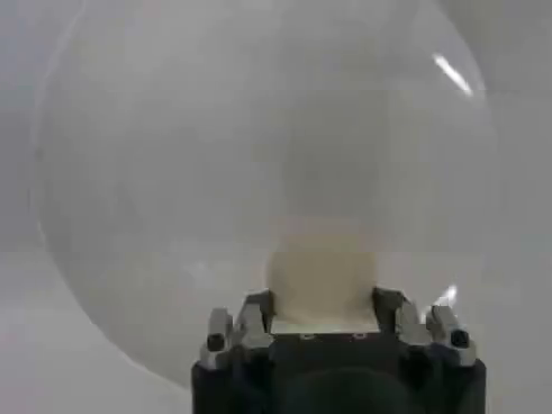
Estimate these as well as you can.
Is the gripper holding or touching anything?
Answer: A pale beige rounded object appears between the gripper's fingers, although it is not clear whether it is firmly held.
Distance from camera to the spot at pixel (x=442, y=150): does it exceed 100 millimeters?
Answer: Yes
How far off is the plate seen at (x=227, y=135) from whoever took this picture?
Answer: About 251 millimeters
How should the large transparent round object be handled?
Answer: It should be handled gently and kept well supported, as it may be fragile or easily scratched.
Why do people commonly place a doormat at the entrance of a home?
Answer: People place a doormat at the entrance so that dirt and moisture can be wiped from shoes before entering.
What's the depth to the spot at pixel (x=396, y=83)?
Answer: About 262 millimeters
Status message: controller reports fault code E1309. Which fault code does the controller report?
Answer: The controller reports fault code E1309.
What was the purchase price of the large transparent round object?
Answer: The price of the transparent round object cannot be determined from the photo.
